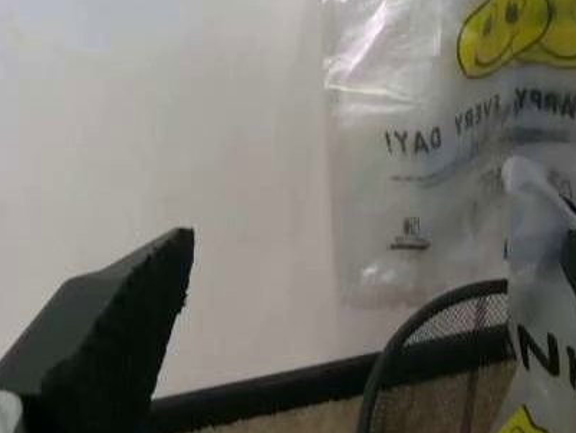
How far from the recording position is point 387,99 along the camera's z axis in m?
0.367

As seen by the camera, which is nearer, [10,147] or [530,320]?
[530,320]

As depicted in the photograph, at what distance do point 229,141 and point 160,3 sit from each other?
0.104m

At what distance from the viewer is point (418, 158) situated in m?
0.377

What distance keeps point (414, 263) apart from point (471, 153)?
0.300 feet

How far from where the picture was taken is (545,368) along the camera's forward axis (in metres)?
0.263

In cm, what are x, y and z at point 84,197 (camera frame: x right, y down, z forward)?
(-18.7, -1.2, 45.4)

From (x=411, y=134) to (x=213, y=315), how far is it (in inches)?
10.85

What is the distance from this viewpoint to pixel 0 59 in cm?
39.7

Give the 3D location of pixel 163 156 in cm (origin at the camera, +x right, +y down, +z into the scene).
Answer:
(-11.2, -4.1, 44.3)

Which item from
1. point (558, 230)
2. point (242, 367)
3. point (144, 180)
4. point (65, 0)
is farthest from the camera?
point (242, 367)

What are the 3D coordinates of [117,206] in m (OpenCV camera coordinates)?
(-0.160, -0.007, 0.461)

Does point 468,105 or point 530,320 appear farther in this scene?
point 468,105

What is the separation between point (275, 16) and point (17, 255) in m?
0.301

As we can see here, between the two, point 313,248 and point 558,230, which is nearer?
point 558,230

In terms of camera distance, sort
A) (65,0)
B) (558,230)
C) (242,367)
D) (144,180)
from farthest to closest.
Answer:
1. (242,367)
2. (144,180)
3. (65,0)
4. (558,230)

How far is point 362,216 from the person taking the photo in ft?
1.319

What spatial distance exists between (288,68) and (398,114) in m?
0.106

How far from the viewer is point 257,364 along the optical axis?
0.571 metres

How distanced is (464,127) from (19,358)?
0.375m

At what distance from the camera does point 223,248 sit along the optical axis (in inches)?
19.38

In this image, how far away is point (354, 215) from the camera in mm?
402

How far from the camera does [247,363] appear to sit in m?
0.568
